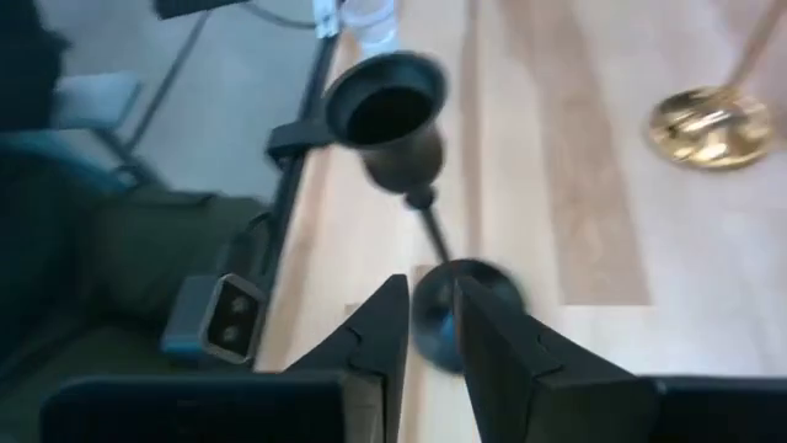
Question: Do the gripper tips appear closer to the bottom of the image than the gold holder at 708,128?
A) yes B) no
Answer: A)

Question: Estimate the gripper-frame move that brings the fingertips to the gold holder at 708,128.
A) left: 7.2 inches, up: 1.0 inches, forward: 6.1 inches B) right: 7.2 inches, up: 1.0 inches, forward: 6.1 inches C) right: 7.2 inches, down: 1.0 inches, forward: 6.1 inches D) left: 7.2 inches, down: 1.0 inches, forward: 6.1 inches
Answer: B)

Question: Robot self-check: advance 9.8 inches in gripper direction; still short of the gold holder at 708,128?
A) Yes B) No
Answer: B)

